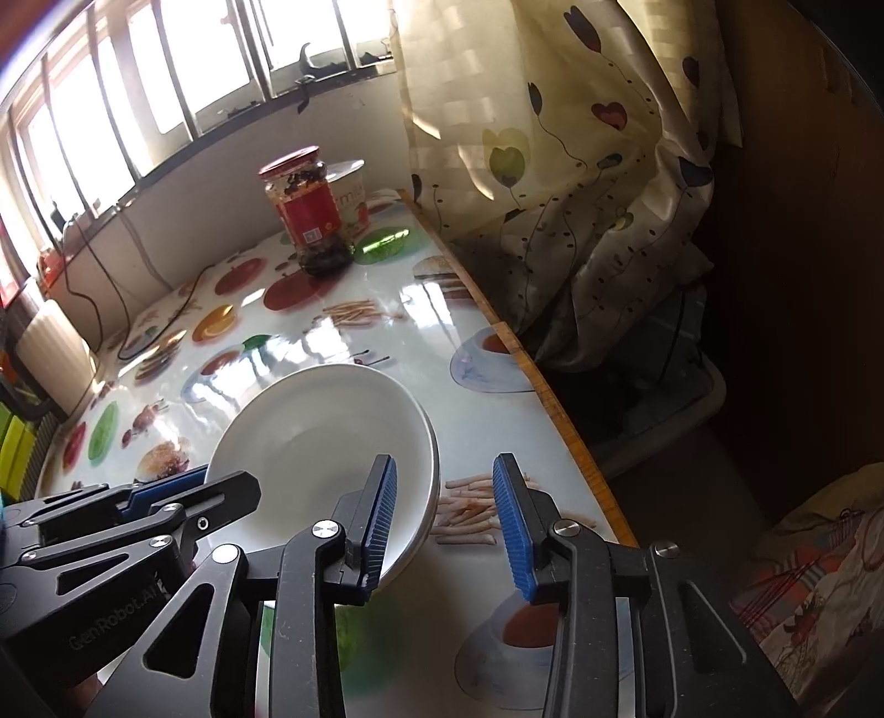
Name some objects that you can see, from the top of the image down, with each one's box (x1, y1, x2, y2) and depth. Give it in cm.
- glass jar with red lid: [259, 146, 352, 276]; 25.8 cm
- white cylindrical container: [327, 160, 369, 239]; 33.2 cm

